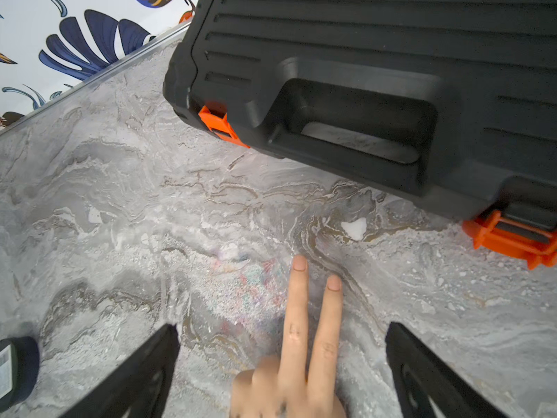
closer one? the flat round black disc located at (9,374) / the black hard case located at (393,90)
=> The black hard case
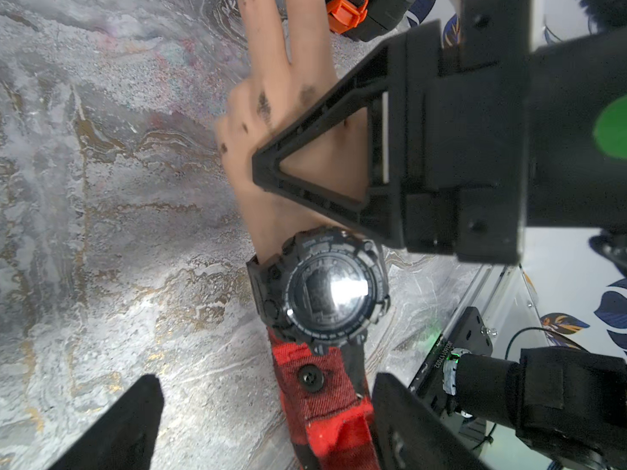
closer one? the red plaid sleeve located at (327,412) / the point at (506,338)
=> The red plaid sleeve located at (327,412)
